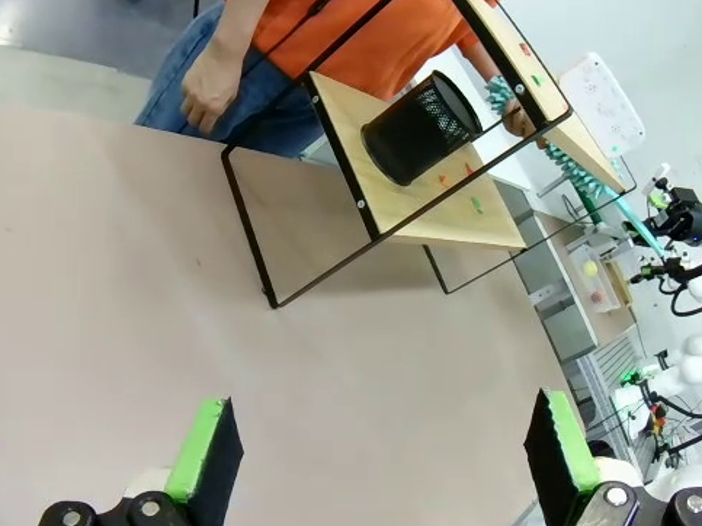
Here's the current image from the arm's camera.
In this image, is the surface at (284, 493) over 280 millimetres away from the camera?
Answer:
Yes.
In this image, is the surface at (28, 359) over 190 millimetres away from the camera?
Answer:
Yes.
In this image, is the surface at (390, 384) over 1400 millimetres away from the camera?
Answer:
No.
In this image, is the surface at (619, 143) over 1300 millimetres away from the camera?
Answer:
No.
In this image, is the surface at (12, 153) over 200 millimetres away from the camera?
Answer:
Yes.
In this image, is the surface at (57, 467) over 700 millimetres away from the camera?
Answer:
No.
